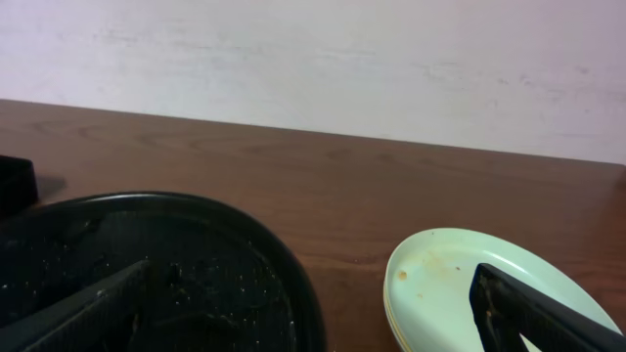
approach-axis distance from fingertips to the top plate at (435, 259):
186 mm
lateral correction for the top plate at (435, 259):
right
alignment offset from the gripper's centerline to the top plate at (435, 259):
right by 126 mm, then down by 141 mm
